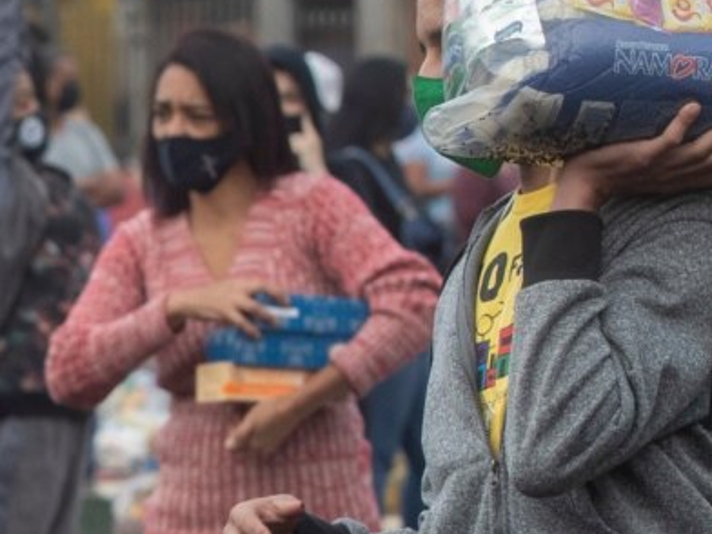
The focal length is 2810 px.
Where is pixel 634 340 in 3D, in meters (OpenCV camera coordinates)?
(0.33, 0.09, 3.37)

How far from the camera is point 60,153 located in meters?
10.9

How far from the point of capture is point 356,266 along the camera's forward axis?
583cm

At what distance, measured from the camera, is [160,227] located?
5955 mm

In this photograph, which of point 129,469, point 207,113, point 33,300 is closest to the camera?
point 207,113

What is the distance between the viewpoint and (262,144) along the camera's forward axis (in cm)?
582

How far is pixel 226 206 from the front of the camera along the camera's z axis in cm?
591

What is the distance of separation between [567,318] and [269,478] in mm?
2454

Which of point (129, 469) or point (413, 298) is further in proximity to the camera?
point (129, 469)

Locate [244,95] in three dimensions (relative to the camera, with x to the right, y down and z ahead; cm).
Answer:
(-23, -35, 577)

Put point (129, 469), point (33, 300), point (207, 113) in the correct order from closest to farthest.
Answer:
point (207, 113), point (33, 300), point (129, 469)

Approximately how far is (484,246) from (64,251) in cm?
367

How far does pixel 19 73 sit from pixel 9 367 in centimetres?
74

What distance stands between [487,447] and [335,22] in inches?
1242

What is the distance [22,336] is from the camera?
709cm

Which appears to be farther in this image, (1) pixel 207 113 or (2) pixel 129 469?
(2) pixel 129 469

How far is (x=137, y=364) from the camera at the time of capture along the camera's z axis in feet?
18.8

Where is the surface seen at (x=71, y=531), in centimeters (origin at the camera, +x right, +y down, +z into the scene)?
(-75, 70, 738)

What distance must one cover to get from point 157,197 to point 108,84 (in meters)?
26.2

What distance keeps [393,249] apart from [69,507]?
1.79m

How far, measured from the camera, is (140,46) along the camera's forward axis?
32102 mm

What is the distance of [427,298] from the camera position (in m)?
5.85
